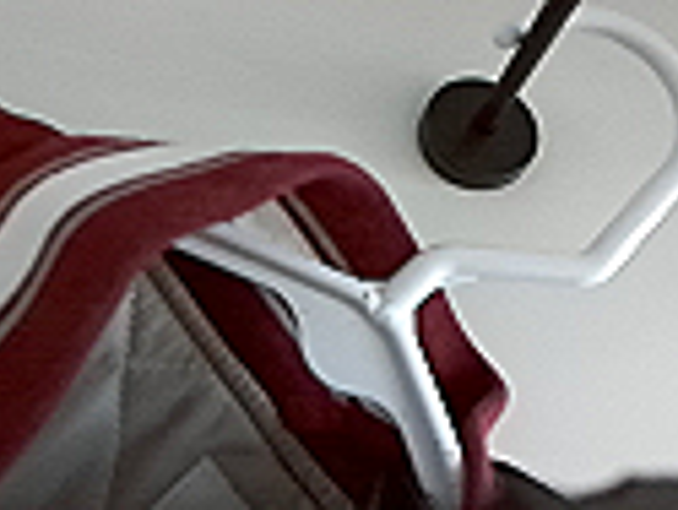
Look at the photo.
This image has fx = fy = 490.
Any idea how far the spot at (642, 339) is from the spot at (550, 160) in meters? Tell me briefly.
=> approx 0.081 m
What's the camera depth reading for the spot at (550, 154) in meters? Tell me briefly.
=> Estimated at 0.206 m.
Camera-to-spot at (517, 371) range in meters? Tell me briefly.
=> About 0.177 m from the camera.
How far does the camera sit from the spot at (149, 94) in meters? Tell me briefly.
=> 0.192 m, roughly.
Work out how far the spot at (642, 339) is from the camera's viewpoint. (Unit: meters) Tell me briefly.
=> Somewhere near 0.186 m.
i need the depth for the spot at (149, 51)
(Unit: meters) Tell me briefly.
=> Roughly 0.196 m from the viewpoint.
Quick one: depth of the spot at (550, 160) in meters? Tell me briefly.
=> About 0.205 m from the camera.
